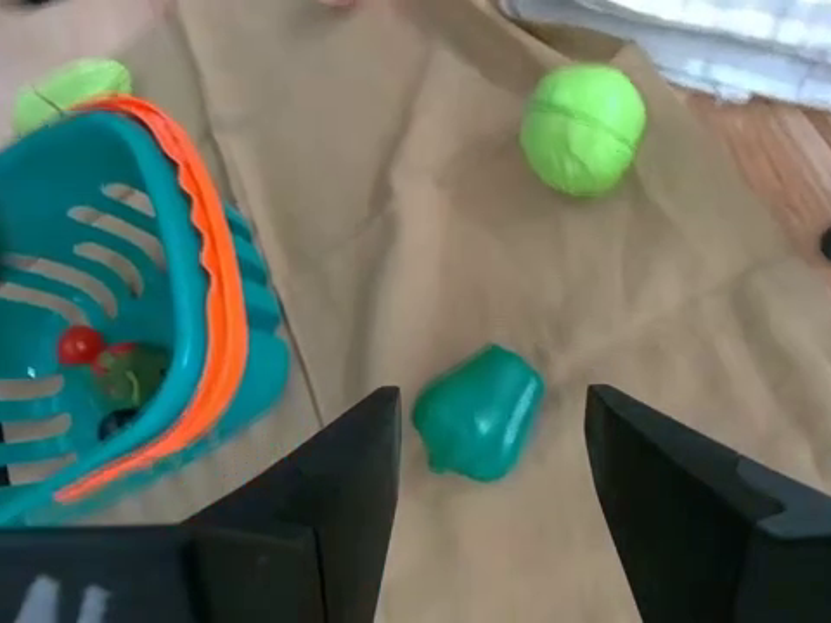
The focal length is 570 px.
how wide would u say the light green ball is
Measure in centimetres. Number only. 4.9
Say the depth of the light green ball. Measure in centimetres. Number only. 22.2
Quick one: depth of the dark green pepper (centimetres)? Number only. 21.6
